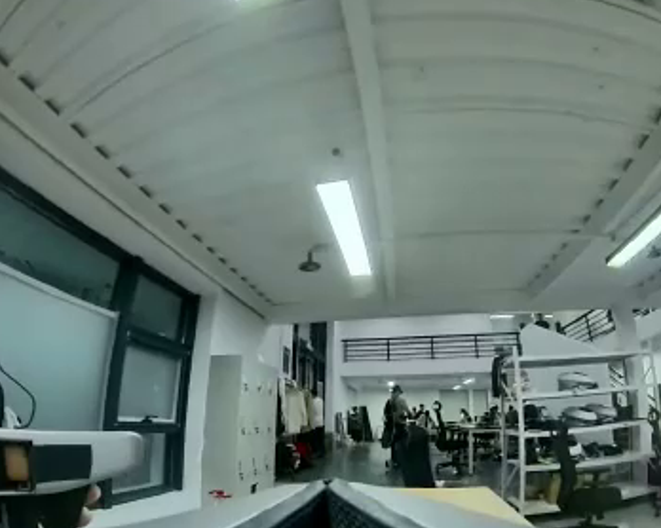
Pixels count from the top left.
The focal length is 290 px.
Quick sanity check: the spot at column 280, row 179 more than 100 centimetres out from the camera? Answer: yes
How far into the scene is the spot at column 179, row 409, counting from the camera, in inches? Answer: about 96.5 inches
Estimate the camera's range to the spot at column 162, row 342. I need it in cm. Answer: about 248.8 centimetres
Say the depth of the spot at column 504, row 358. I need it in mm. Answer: about 3127 millimetres
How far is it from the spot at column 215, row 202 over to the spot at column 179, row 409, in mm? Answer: about 2032 millimetres
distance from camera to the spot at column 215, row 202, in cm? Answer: about 230.0 centimetres
